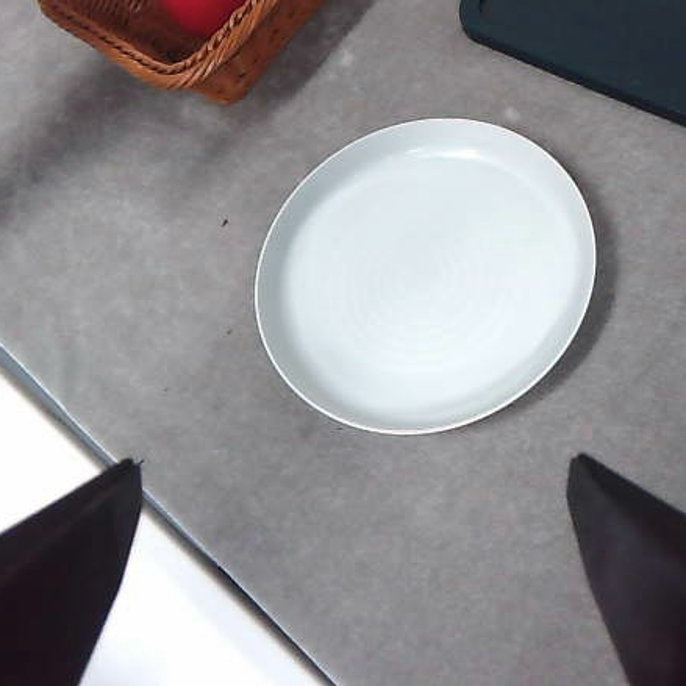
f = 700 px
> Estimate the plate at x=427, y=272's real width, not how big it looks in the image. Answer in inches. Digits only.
7.3
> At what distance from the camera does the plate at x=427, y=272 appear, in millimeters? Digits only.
389
